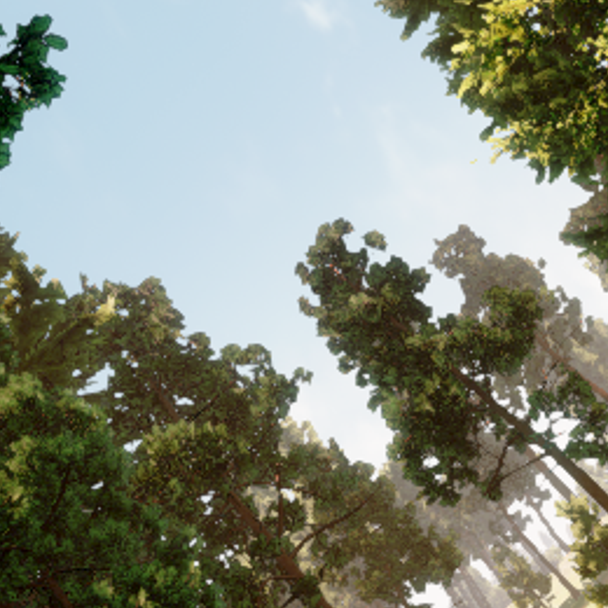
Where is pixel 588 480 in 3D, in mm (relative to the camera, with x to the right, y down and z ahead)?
(10457, 6511, 25546)

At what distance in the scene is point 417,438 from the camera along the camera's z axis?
90.9ft

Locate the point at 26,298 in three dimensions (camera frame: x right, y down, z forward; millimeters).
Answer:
(-13006, 78, 38986)

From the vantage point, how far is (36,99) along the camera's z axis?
1229 cm

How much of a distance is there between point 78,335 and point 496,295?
2193cm

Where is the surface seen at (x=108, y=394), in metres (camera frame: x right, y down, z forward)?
(-10.17, 5.20, 42.21)

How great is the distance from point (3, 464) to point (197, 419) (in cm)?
1806

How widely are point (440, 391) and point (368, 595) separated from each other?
22.1m

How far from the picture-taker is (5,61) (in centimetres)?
1111

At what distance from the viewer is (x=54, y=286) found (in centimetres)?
3965

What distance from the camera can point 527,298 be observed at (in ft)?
87.0

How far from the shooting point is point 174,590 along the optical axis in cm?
2006

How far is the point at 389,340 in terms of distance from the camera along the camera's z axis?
29595 mm

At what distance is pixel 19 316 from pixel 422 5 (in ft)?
77.4

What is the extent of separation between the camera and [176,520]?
32.1 meters

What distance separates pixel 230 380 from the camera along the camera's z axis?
38.6 m
